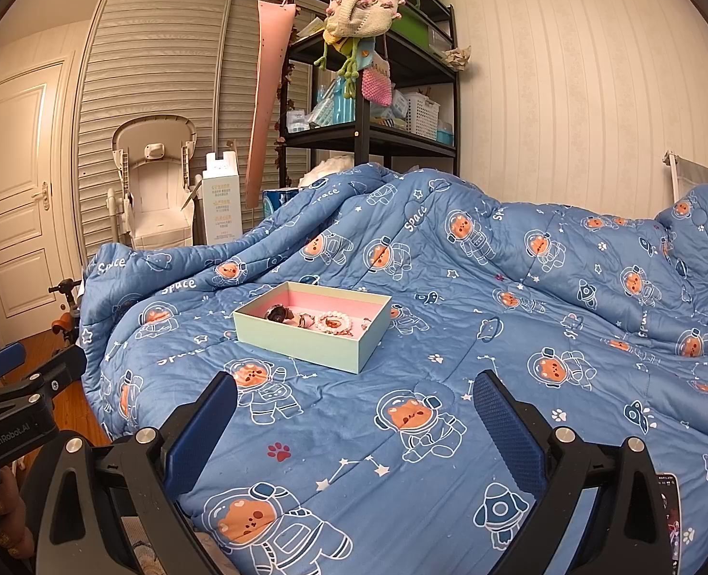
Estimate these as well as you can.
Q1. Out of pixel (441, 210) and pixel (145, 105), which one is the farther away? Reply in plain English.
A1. The more distant is pixel (145, 105).

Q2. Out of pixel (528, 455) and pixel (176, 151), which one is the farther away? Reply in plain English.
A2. The more distant is pixel (176, 151).

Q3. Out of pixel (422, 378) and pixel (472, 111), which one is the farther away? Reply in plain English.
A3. The more distant is pixel (472, 111).

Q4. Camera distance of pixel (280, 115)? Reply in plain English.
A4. It's about 1110 millimeters away.

